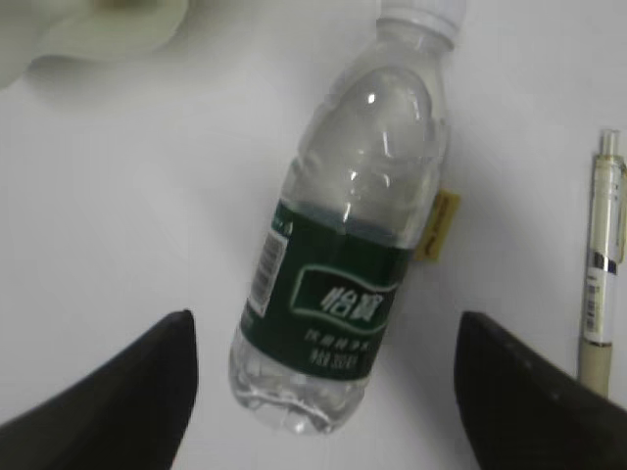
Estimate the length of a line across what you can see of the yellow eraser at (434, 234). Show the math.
Physical size ≈ 3.2 cm
Edges: (426, 259), (450, 193)
Apparent size = √((450 - 426)² + (259 - 193)²) = 70 px
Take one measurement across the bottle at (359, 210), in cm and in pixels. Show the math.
Physical size ≈ 5.7 cm
Edges: (284, 183), (420, 232)
Apparent size = √((420 - 284)² + (232 - 183)²) = 145 px
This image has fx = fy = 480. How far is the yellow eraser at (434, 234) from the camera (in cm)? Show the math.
Depth = focal length · physical size / apparent size = 480 · 3.2 / 70 = 21.9 cm
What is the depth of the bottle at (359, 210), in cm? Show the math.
Depth = focal length · physical size / apparent size = 480 · 5.7 / 145 = 18.9 cm
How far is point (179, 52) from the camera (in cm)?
22.5
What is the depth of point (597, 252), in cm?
21.4
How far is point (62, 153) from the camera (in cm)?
23.5
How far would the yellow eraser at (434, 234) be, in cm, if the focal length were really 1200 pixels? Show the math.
Depth = focal length · physical size / apparent size = 1200 · 3.2 / 70 = 54.9 cm
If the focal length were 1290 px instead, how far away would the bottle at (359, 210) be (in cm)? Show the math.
Depth = focal length · physical size / apparent size = 1290 · 5.7 / 145 = 50.7 cm
